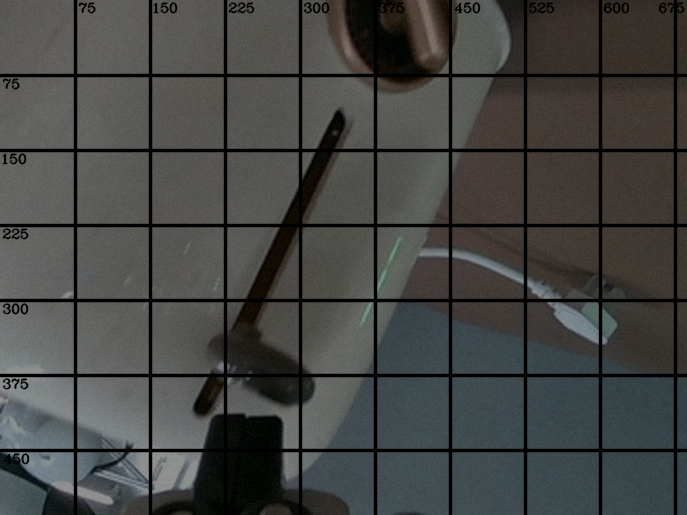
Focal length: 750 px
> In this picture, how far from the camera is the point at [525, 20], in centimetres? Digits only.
24.1
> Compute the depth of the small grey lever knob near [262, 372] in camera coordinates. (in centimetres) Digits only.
15.1
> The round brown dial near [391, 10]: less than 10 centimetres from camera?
no
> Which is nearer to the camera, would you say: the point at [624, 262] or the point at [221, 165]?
point at [221, 165]
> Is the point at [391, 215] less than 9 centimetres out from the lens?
no
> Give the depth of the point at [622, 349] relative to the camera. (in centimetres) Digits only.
67.1
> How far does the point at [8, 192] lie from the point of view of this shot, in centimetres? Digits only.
15.6
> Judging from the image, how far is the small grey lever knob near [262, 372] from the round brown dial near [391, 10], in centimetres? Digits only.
9.2
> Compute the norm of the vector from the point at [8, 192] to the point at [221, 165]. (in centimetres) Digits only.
4.6
